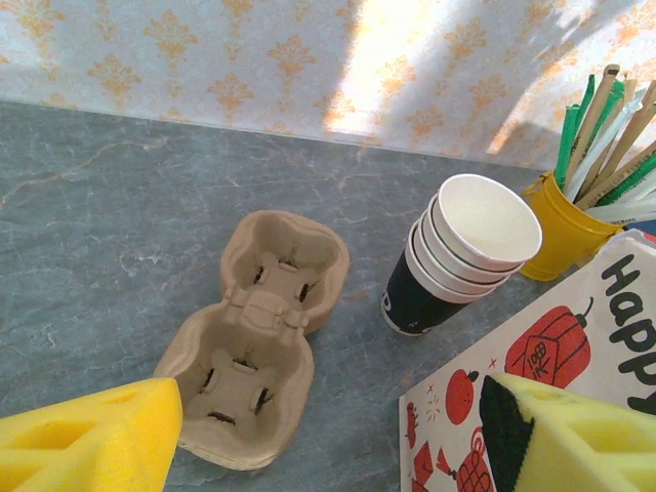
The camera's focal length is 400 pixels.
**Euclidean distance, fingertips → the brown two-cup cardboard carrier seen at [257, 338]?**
I'd put it at 230 mm.

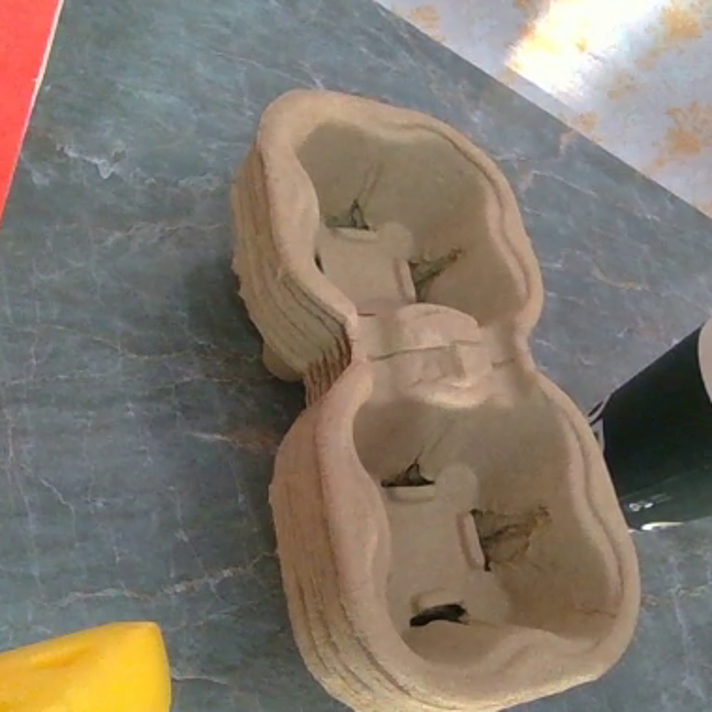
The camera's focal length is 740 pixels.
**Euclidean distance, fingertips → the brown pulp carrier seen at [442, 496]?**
I'd put it at 167 mm.

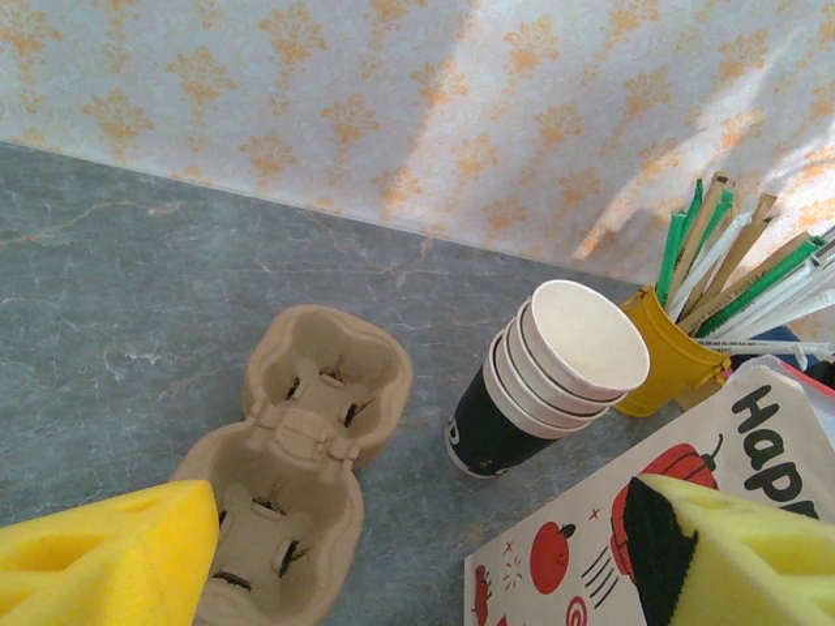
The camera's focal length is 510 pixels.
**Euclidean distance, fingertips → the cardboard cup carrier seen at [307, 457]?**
I'd put it at 224 mm.

